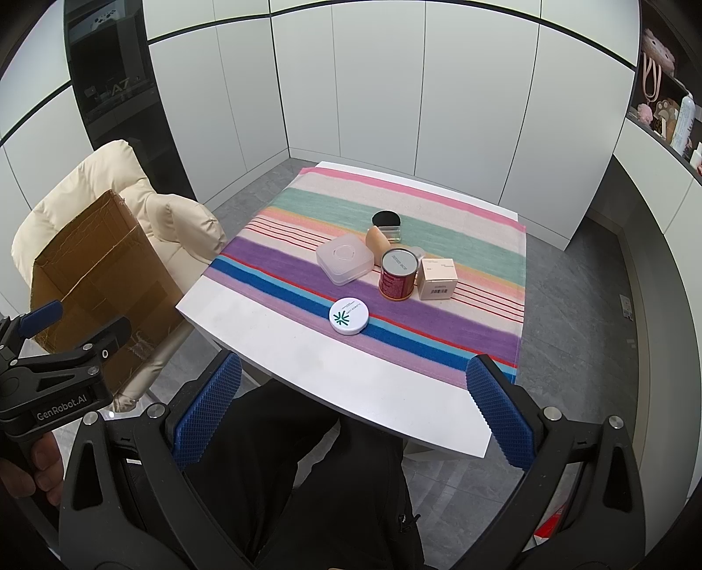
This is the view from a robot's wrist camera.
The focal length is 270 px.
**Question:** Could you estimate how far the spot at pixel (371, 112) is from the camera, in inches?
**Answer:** 47.1 inches

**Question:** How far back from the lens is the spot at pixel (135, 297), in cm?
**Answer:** 33.6 centimeters

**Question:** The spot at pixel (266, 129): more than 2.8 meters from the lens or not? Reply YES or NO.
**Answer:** NO

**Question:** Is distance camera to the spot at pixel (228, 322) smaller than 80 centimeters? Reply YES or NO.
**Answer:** YES

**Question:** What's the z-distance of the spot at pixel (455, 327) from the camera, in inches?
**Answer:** 15.1 inches

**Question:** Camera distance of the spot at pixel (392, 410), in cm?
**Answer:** 31.2 centimeters

